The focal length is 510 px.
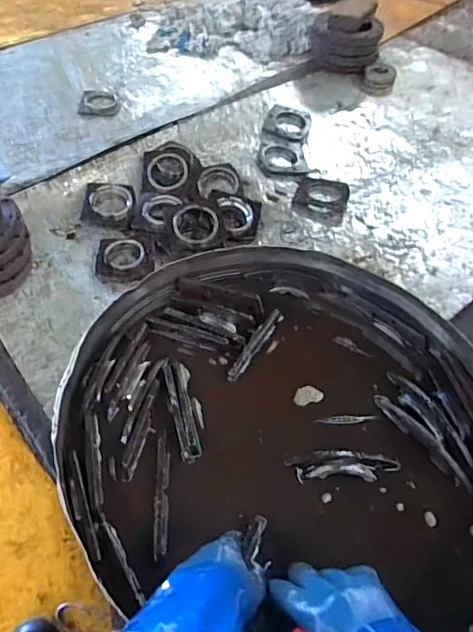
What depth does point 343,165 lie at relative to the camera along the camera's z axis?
1.684 m

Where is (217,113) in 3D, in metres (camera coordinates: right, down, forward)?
(-0.069, -0.707, 1.716)

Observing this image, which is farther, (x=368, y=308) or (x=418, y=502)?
(x=368, y=308)

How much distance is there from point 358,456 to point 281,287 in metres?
0.297

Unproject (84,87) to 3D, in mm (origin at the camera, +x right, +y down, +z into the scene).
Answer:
(-585, -880, 1828)

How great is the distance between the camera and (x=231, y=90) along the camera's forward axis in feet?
6.326

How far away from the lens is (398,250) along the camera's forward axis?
4.775 feet

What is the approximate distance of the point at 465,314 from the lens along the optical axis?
4.481 feet

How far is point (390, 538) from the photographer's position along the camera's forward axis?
2.133 feet

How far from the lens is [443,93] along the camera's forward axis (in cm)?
208.0

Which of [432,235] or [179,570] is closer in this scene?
[179,570]

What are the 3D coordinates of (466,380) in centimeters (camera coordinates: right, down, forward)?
(31.3, 8.5, 75.3)

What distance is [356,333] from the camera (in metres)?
0.868

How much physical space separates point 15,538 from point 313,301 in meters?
0.677

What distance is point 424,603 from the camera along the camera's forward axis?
61.3 centimetres

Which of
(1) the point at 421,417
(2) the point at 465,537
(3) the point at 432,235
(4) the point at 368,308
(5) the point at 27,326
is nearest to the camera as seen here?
(2) the point at 465,537

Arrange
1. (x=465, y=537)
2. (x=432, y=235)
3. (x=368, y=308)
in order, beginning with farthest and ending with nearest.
(x=432, y=235)
(x=368, y=308)
(x=465, y=537)

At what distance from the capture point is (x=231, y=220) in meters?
1.430

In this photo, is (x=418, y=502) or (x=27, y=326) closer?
(x=418, y=502)

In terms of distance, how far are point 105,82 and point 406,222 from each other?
1.246 metres

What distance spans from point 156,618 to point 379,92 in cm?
201.9

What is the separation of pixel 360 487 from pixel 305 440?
8.9cm

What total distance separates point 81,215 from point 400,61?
152.9 cm
